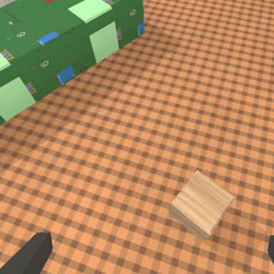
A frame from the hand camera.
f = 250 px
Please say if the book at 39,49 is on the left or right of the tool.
left

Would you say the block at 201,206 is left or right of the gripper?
right

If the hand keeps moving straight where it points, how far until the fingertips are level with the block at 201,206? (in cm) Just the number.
1.1

